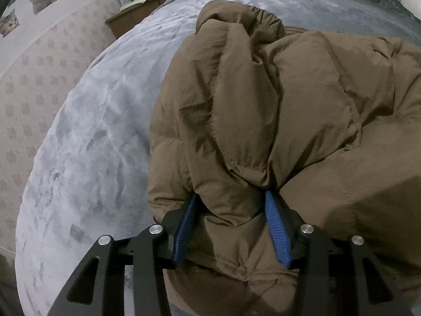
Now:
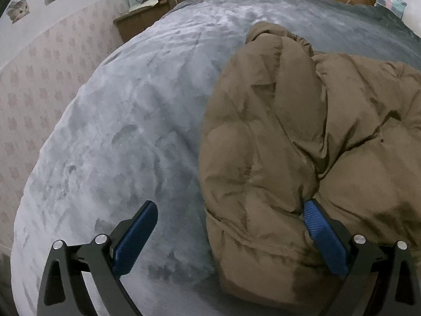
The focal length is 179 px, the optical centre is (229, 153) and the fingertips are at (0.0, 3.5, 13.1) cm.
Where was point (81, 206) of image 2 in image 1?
[61, 212]
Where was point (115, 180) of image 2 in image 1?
[86, 187]
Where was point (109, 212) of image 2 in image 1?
[80, 218]
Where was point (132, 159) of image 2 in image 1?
[100, 166]
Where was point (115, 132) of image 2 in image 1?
[90, 138]
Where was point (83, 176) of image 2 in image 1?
[63, 184]
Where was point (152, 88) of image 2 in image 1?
[124, 90]
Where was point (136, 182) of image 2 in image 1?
[101, 189]
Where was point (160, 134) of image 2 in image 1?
[125, 138]
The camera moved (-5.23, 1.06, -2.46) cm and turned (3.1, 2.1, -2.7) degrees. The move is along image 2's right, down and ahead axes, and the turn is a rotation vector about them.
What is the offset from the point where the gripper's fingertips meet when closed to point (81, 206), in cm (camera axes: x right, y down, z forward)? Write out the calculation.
In image 1: (61, 212)
Lens distortion: too large to triangulate
Estimated depth ≈ 17.2 cm
Right of the camera ≈ -20.1 cm
Down from the camera ≈ 7.2 cm
Offset = (right, down, depth) − fingertips = (-20.1, 7.2, 17.2) − (0.0, 3.5, 13.1) = (-20.1, 3.7, 4.1) cm
Is that point where the fingertips would close? no
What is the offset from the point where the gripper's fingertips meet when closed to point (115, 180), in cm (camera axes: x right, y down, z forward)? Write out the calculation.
In image 1: (86, 187)
Lens distortion: too large to triangulate
Estimated depth ≈ 19.3 cm
Right of the camera ≈ -14.6 cm
Down from the camera ≈ 3.4 cm
Offset = (right, down, depth) − fingertips = (-14.6, 3.4, 19.3) − (0.0, 3.5, 13.1) = (-14.6, -0.1, 6.2) cm
Is that point where the fingertips would close? no
